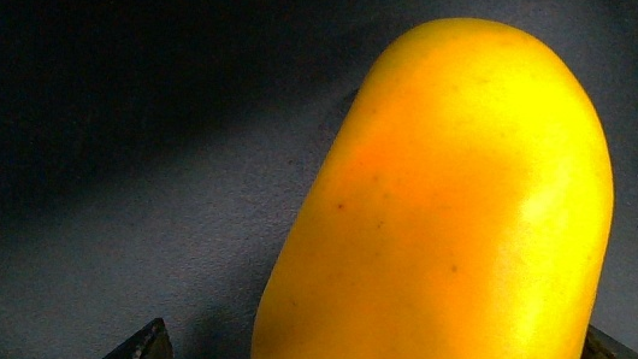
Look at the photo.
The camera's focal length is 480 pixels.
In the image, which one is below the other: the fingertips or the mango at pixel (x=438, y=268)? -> In the image, the fingertips are below the mango at pixel (x=438, y=268).
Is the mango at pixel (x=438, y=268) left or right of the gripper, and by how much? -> Just about 1.0 cm to the right.
